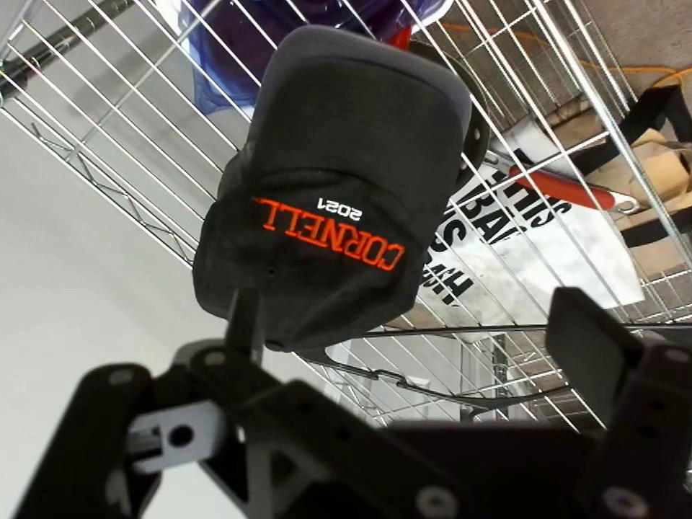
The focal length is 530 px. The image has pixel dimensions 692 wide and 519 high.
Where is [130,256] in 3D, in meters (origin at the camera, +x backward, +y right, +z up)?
(-0.727, -0.305, 0.004)

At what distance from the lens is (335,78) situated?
0.35 metres

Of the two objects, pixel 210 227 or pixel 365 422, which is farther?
pixel 210 227

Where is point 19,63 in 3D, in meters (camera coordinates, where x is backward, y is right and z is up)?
(-0.467, -0.300, 0.181)

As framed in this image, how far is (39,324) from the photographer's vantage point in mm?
592

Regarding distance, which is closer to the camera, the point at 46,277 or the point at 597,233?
the point at 46,277

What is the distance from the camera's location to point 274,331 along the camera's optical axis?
389 mm

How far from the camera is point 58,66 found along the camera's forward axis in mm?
714

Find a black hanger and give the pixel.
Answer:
(480, 329)

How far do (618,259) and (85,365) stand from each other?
0.74 meters

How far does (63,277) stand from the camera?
63.2 centimetres

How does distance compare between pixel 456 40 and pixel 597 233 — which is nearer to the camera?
pixel 456 40

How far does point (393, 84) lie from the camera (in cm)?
34.6

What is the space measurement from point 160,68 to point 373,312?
694 mm

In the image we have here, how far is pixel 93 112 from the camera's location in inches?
29.31

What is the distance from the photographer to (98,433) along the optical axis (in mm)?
89

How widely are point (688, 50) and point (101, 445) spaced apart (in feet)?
5.11

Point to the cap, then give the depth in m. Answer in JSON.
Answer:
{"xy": [336, 181], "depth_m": 0.365}

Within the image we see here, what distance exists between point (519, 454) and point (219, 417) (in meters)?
0.06
